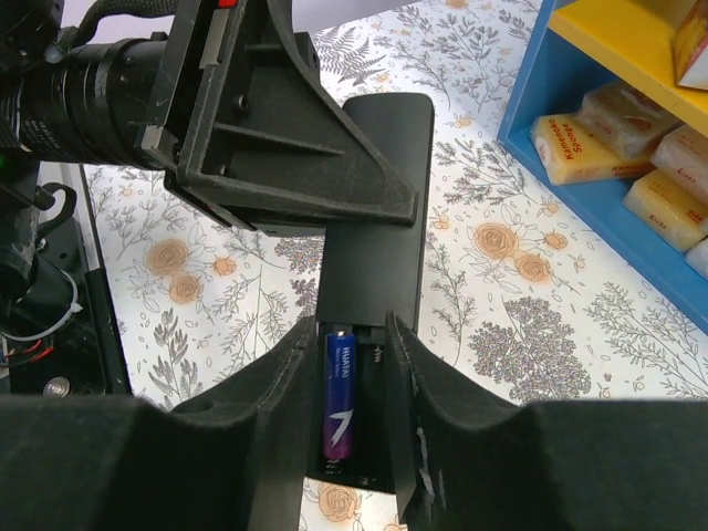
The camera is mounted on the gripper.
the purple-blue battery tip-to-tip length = 4 cm
